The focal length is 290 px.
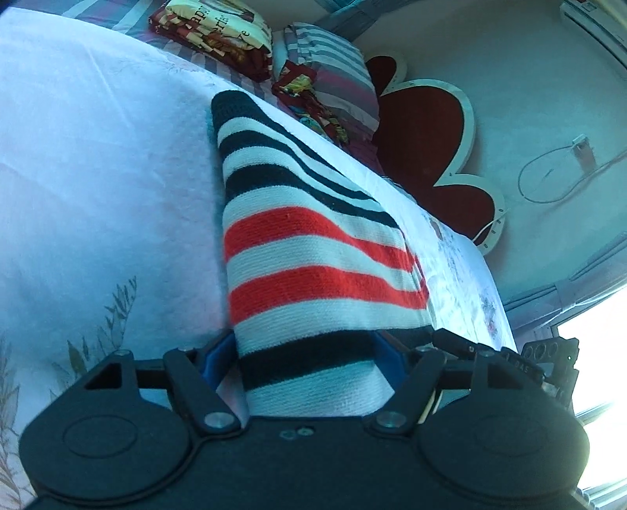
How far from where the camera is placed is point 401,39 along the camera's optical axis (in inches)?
53.01

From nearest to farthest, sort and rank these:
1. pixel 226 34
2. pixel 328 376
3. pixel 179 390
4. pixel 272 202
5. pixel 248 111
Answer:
pixel 179 390 → pixel 328 376 → pixel 272 202 → pixel 248 111 → pixel 226 34

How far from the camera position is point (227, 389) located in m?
0.130

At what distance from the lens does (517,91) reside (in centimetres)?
94.8

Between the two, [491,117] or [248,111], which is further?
[491,117]

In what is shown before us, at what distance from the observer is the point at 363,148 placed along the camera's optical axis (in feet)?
4.205

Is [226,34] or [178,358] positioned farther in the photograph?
[226,34]

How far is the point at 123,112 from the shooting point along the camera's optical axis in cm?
14.2

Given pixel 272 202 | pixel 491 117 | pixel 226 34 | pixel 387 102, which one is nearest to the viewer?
pixel 272 202

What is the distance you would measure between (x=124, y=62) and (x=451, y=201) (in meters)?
1.251

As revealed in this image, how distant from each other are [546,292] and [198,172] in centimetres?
116.8

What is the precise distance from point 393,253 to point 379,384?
116 mm

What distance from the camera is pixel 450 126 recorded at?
1.141 meters

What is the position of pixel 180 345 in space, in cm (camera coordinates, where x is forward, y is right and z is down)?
(12.5, -6.1, 3.8)

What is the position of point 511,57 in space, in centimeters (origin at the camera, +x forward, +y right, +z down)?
(93.7, 107.0, -109.4)

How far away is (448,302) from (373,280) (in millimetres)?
358

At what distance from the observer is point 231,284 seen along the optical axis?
0.145m

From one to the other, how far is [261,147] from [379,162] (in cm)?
132.7

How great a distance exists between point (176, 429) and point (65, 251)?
98mm

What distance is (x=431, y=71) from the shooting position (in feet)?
4.129

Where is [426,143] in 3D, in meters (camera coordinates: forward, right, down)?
(1.222, 0.565, -0.581)

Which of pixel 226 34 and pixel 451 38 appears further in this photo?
pixel 451 38

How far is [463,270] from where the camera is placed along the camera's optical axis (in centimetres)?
66.0
